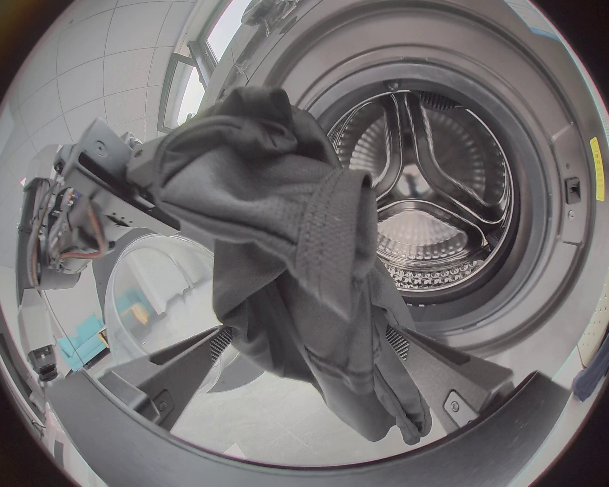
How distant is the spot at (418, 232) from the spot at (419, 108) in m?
0.312
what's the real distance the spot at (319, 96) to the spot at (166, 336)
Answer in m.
0.417
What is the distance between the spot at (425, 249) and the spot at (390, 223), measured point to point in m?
0.124
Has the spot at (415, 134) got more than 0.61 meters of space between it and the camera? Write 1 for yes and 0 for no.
0
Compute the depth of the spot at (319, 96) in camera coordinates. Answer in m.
0.134
